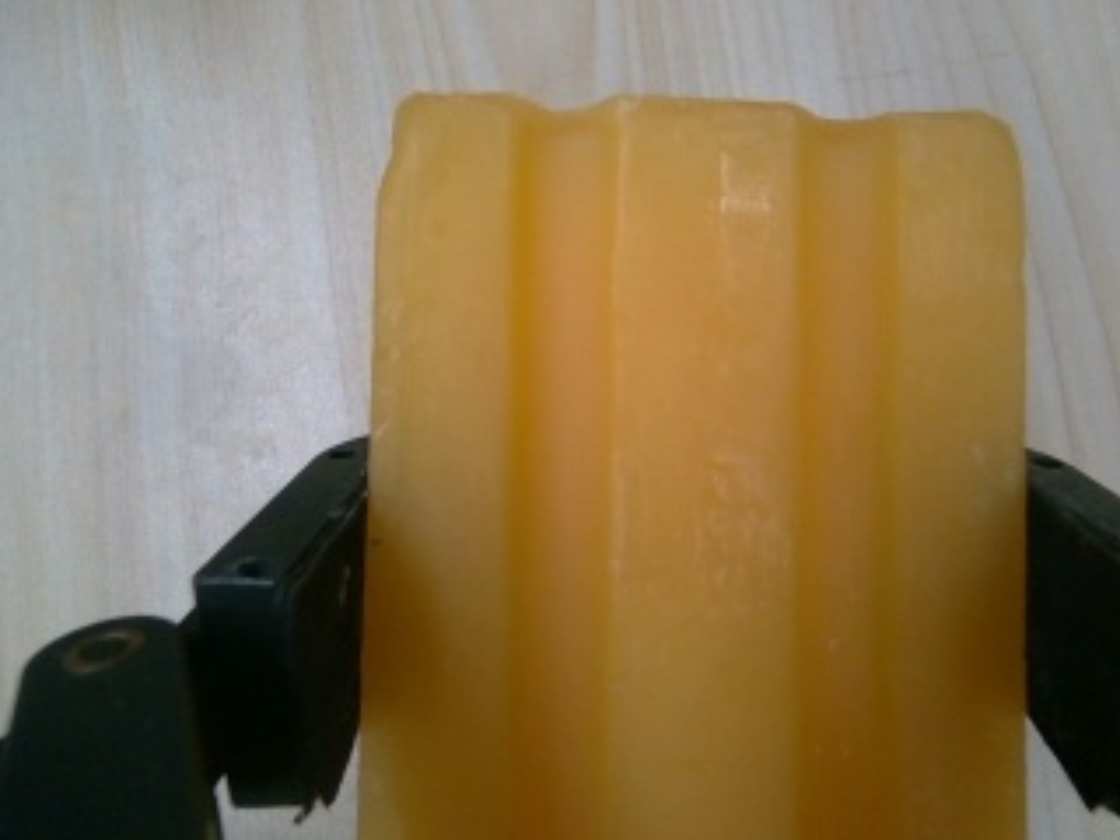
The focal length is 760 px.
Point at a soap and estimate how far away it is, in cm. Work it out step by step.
Location: (694, 586)
Opposite edges: (372, 467), (1020, 467)
Size in the image = 1020 - 372 = 648 px
Physical size ≈ 6.4 cm
Depth = focal length × physical size / size in the image = 760 × 6.4 / 648 = 7.5 cm
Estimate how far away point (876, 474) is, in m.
0.074
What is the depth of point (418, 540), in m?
0.075
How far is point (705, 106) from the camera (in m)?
0.076
